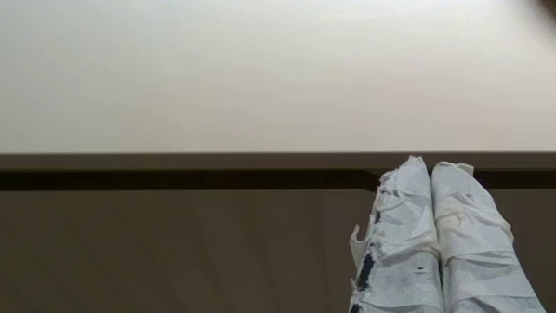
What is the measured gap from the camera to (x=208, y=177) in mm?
415

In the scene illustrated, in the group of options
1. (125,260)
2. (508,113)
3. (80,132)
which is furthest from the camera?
(125,260)

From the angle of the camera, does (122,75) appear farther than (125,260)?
No

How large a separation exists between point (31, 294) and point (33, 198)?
0.535 ft

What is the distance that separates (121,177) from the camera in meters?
0.428

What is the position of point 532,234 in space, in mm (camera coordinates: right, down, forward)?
(187, 56, 418)

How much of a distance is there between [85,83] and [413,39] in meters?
0.232

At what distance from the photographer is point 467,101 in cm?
39.2

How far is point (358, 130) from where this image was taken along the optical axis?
38.8 cm

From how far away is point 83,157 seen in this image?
1.344ft

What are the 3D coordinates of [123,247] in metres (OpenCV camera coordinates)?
(-0.115, 0.071, 0.485)

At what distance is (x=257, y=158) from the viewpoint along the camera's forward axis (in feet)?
1.280

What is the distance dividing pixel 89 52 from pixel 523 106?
309 millimetres

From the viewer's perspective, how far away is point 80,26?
0.495m

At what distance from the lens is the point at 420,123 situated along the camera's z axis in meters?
0.384

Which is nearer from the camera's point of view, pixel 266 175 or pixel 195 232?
pixel 266 175

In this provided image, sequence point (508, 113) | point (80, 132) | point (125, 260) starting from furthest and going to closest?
point (125, 260)
point (80, 132)
point (508, 113)

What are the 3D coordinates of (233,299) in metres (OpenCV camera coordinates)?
(-0.037, 0.126, 0.538)

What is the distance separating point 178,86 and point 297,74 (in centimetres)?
8.1

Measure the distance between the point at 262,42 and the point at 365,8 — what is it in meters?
0.083

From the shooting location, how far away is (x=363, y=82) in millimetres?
417

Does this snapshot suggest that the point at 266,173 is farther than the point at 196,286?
No

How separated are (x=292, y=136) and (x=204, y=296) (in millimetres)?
214
